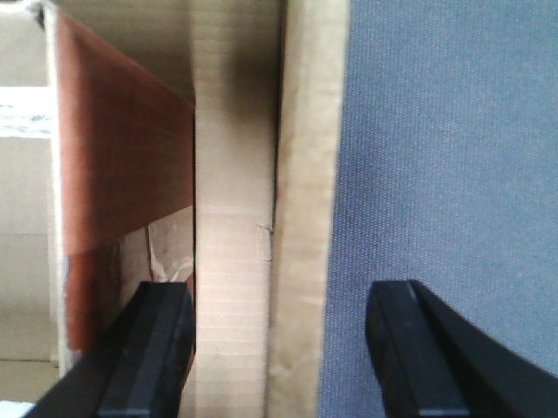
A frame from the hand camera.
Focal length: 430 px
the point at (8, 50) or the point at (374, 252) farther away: point at (374, 252)
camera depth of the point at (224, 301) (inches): 10
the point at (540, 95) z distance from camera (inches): 10
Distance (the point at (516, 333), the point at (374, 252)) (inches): 4
